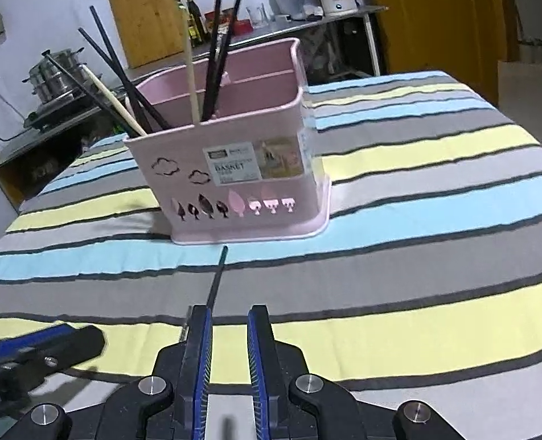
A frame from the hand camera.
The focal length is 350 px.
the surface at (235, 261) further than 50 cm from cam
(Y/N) N.
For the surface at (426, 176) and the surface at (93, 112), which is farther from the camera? The surface at (93, 112).
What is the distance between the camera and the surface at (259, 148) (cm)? Around 24 cm.
